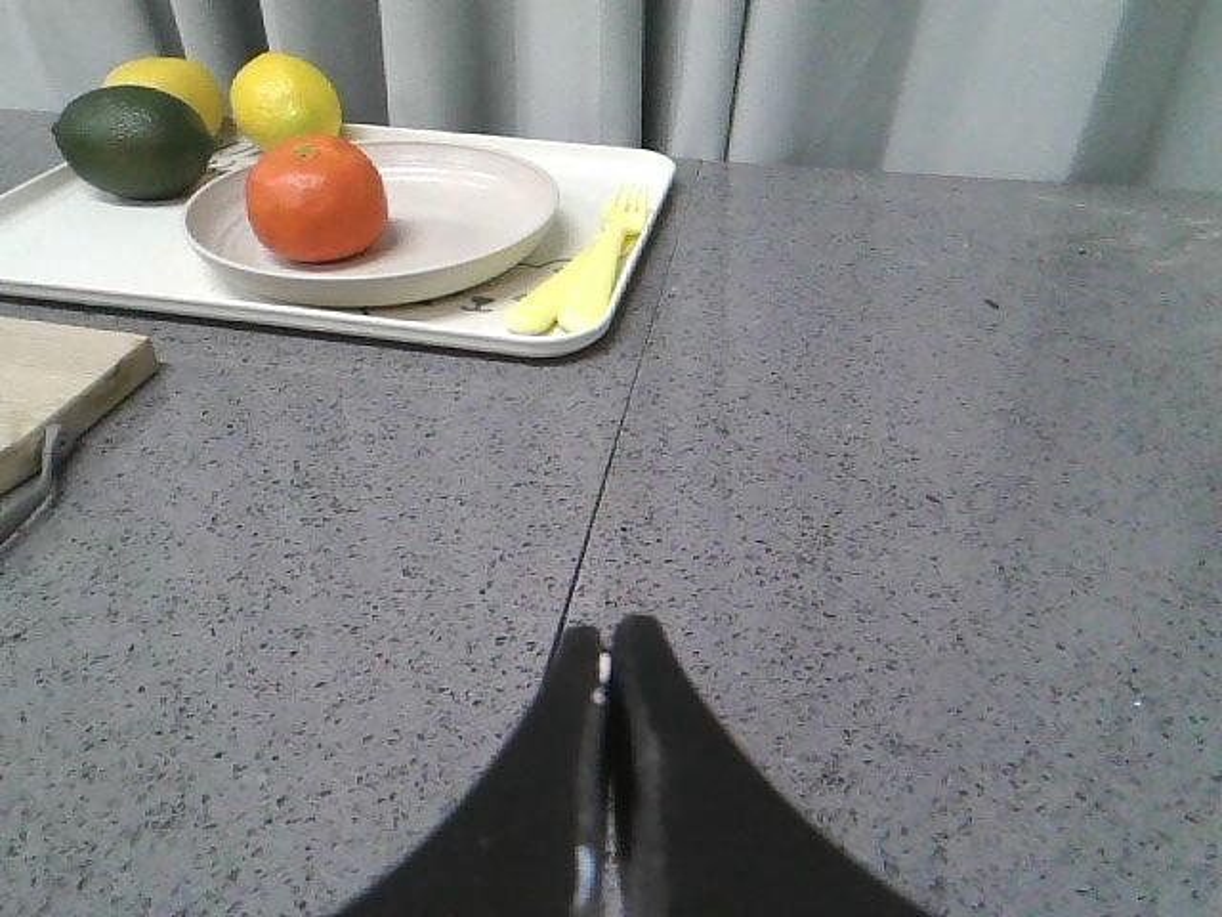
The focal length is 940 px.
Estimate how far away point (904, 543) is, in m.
0.338
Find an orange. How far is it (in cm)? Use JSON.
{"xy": [316, 191], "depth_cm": 47.0}
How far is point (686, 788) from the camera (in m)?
0.076
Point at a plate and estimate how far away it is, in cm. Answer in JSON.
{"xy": [472, 209], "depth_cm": 56.9}
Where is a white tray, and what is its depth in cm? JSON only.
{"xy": [73, 243], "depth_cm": 53.1}
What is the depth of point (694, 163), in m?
0.656
